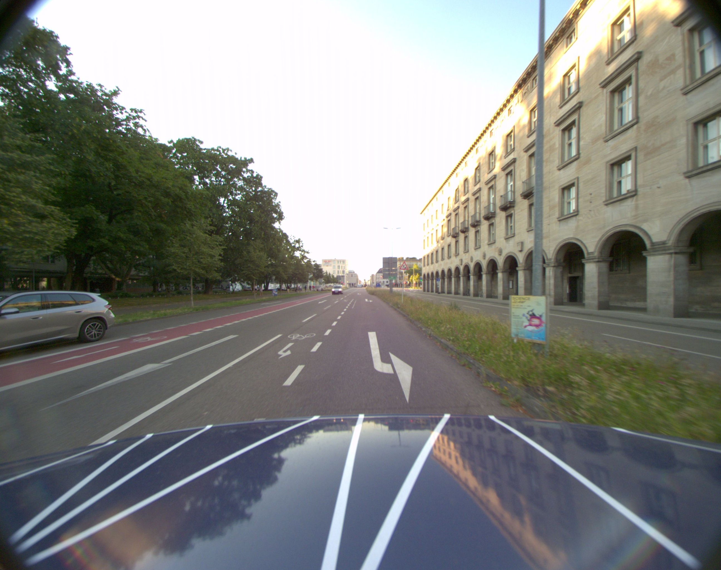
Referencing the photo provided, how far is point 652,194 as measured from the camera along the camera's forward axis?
42.0ft

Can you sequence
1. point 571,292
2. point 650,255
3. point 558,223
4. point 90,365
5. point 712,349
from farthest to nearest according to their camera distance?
point 571,292, point 558,223, point 650,255, point 712,349, point 90,365

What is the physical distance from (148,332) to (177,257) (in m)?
9.62

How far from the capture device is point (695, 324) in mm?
10705

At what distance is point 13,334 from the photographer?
6003 mm

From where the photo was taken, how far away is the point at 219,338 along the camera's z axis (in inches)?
334

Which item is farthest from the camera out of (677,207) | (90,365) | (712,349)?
(677,207)

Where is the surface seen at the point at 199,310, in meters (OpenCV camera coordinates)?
(-11.44, 1.56, 17.79)

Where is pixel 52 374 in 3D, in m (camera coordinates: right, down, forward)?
(-6.37, 1.78, 5.22)

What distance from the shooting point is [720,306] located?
12.8m

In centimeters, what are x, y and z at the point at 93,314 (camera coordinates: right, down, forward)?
(-829, 83, 782)

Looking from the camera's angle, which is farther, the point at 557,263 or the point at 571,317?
the point at 557,263

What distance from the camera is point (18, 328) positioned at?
20.0 feet

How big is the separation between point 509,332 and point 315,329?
6.72m

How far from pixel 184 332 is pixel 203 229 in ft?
37.2

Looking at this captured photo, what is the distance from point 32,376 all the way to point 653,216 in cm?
2332

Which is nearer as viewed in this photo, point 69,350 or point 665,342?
point 69,350

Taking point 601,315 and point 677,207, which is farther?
point 601,315

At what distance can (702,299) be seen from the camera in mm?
13505

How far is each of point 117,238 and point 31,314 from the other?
9.80 metres

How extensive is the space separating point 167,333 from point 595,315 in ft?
69.3

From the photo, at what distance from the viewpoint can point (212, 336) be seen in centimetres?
895

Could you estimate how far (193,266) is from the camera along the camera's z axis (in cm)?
1784
